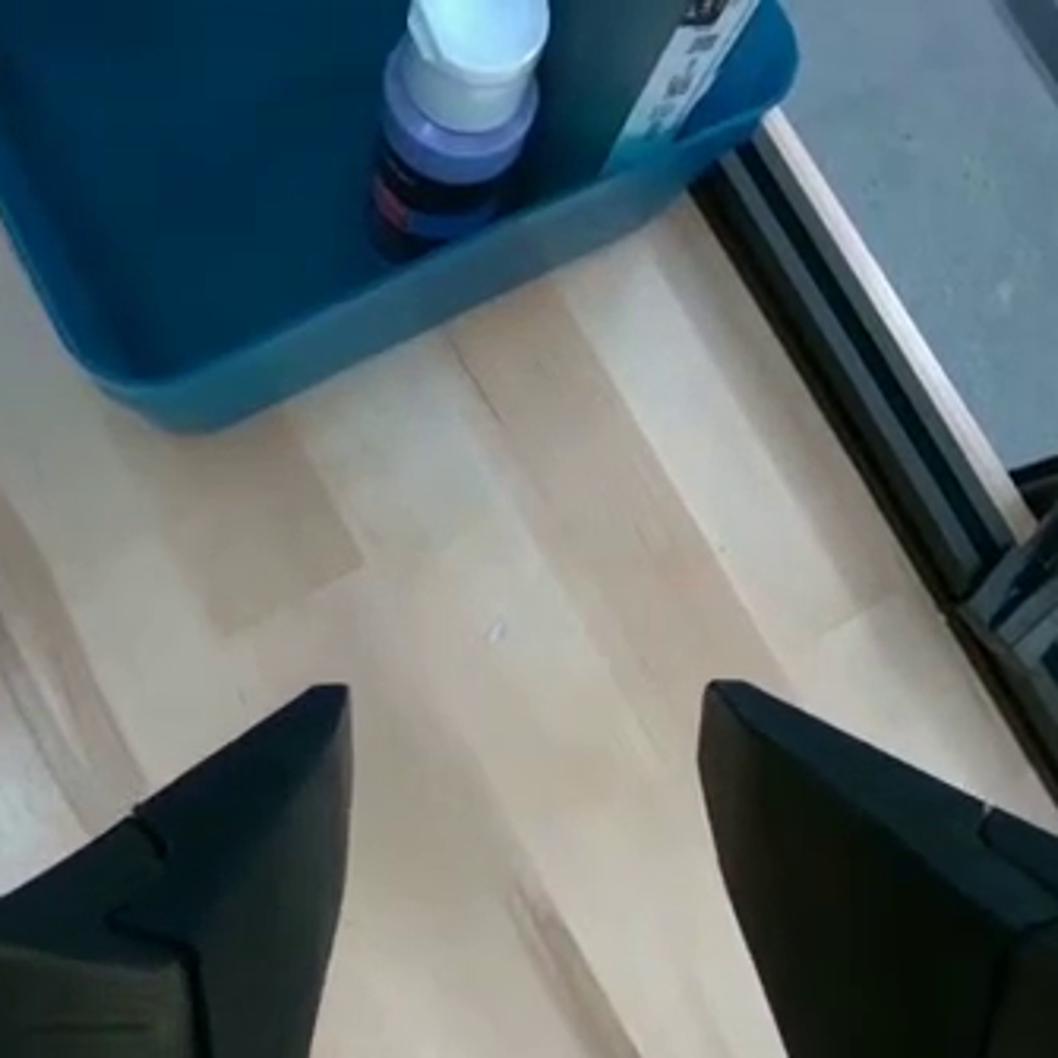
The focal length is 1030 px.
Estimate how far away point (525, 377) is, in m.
0.29
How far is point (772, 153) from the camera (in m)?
0.29
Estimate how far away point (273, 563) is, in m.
0.27
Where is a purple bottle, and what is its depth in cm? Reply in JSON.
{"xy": [462, 96], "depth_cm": 20.2}
